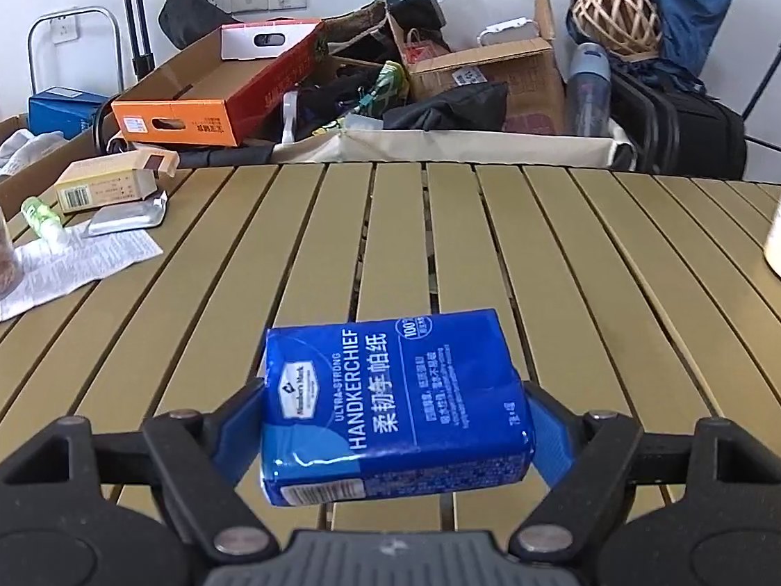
Pulling a string tight with the blue handkerchief tissue pack at (395, 406) as the anchor and the foil pack at (126, 218) as the far end, which way does it stretch in the image, right or left?
Answer:
left
If a strip of tape covers one side edge of the picture far enough to hide the foil pack at (126, 218) but not the blue handkerchief tissue pack at (395, 406), which edge is it on: right or left?
Answer:
left
Scrolling through this picture from its upper end, which of the blue handkerchief tissue pack at (395, 406) or the foil pack at (126, 218) do you come across first?
Answer:
the foil pack
